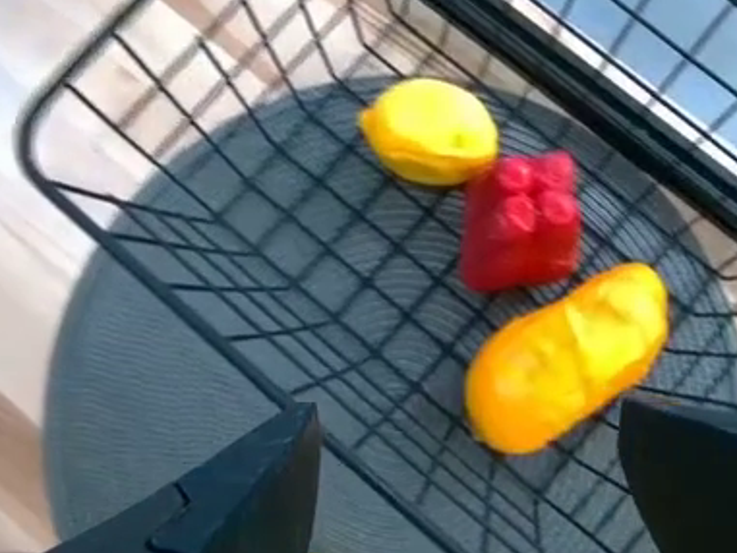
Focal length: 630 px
The gripper should point straight at the red pepper. How far must it move in each in-plane direction? No need to be exact.
Answer: 4 centimetres to the right and 0 centimetres up
Which way and how far, horizontally and vertically, to line the fingers up with the lemon near x=426, y=124? No need to be exact.
Answer: 1 centimetre to the left and 4 centimetres up
In a straight line, how far is the basket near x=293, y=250 from the fingertips? No need to be exact.
Answer: 25 centimetres
Along the line the hand is pointing, how far ahead of the fingertips does the lemon near x=426, y=124 lie? No need to be exact.
Answer: 23 centimetres
